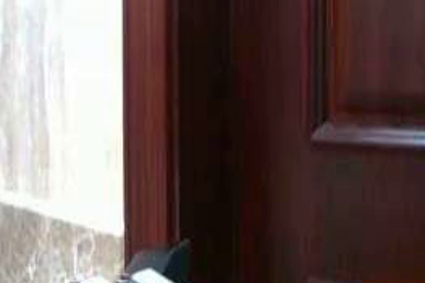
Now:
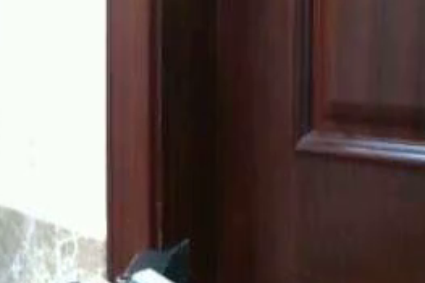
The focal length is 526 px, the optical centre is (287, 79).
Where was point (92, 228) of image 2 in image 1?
[110, 226]
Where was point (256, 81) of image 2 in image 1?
[270, 76]
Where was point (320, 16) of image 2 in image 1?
[334, 10]
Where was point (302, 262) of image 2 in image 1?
[319, 253]
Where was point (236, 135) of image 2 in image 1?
[251, 130]
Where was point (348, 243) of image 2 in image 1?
[364, 232]
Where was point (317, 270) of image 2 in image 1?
[333, 261]
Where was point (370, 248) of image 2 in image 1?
[386, 236]
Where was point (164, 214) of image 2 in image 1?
[181, 208]
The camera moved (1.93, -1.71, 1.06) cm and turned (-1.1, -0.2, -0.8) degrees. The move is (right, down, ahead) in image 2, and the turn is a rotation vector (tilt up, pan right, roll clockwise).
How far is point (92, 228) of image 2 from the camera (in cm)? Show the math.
In image 1: (110, 226)
Lens distortion: small, but non-square pixels can throw off triangulation
Estimated depth: about 65.3 cm
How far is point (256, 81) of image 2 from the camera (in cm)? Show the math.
In image 1: (270, 76)
Lens distortion: small
Without the rotation = (270, 76) rotated by (1.1, 0.2, 0.8) degrees = (272, 66)
Disparity in x = 272 - 256 = 16 px
Pixels from centre = 272 - 287 = -15 px
Depth = (focal length * move right - pixels from centre * move ahead) / disparity = (526 * 1.93 - (-15) * 1.06) / 16 = (1015.18 - (-15.9)) / 16 = 1031.08 / 16 = 64.4 cm
